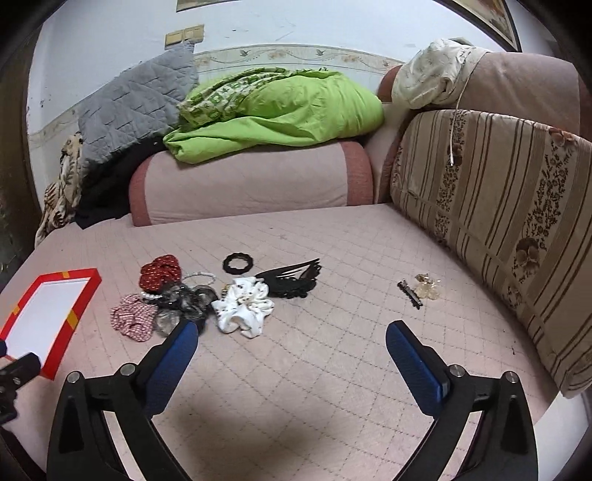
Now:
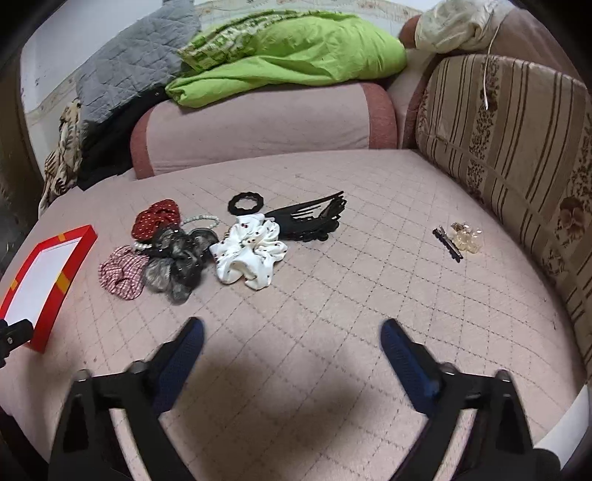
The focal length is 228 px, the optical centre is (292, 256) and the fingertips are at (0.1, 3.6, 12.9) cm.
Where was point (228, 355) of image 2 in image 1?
[229, 387]
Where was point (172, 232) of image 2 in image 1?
[179, 288]
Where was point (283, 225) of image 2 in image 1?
[271, 284]
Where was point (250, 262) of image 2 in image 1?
[246, 317]
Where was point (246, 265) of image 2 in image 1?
[243, 320]
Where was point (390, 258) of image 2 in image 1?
[358, 310]
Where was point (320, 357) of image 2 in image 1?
[302, 388]
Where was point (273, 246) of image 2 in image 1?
[263, 303]
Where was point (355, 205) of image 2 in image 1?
[330, 264]
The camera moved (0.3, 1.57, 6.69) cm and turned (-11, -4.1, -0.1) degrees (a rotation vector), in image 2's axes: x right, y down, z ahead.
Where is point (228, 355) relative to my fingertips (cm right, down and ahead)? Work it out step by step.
In image 1: (229, 387)
Lens distortion: too large to triangulate
Estimated depth ≈ 18.4 cm
Right of the camera ≈ -5.7 cm
Down from the camera ≈ 8.8 cm
From the fingertips = (right, down, depth) − fingertips = (-5.7, 8.8, 18.4) − (0.1, 3.6, 12.9) = (-5.8, 5.2, 5.5) cm
If I closed now, would that point be between the fingertips? no
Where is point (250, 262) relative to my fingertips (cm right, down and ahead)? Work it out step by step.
In image 1: (246, 317)
Lens distortion: too large to triangulate
Estimated depth ≈ 21.3 cm
Right of the camera = (x − centre x) × depth ÷ focal length = (250 − 292) × 21.3 ÷ 228 = -3.9 cm
Down from the camera = (y − centre y) × depth ÷ focal length = (262 − 256) × 21.3 ÷ 228 = 0.6 cm
From the fingertips = (right, down, depth) − fingertips = (-3.9, 0.6, 21.3) − (0.1, 3.6, 12.9) = (-4.0, -3.0, 8.4) cm
If I closed now, would that point be between the fingertips? no
